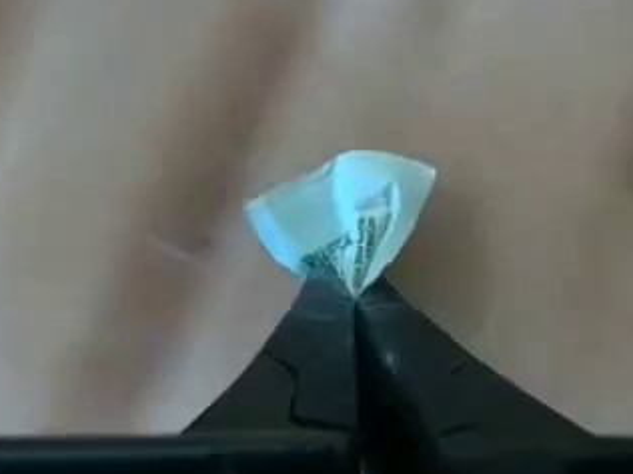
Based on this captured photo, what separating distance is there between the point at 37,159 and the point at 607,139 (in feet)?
0.317

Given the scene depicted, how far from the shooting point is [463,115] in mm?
109

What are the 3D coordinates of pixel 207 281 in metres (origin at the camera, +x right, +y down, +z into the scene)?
(-0.019, 0.007, 0.111)

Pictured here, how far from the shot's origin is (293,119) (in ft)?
0.352

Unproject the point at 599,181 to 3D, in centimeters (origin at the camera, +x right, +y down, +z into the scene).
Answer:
(4.9, -1.0, 11.3)

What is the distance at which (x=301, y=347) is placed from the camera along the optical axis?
3.17 inches

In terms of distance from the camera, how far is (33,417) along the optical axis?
114 mm

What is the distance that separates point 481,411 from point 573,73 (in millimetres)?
68

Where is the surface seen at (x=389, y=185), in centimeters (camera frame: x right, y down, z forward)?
(1.2, -0.8, 10.4)

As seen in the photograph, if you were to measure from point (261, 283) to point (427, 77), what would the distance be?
0.045 metres

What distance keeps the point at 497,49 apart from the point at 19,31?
0.079 meters

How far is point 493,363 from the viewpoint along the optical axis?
0.117m

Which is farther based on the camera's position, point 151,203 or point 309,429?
point 151,203

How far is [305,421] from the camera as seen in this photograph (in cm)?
6.3

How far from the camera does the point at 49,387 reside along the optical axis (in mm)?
113

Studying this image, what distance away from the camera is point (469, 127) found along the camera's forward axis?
0.359ft

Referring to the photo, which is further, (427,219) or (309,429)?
(427,219)

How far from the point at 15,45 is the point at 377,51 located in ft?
0.195

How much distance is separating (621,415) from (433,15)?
3.09 inches

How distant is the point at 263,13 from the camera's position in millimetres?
104

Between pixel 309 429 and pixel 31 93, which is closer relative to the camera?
pixel 309 429
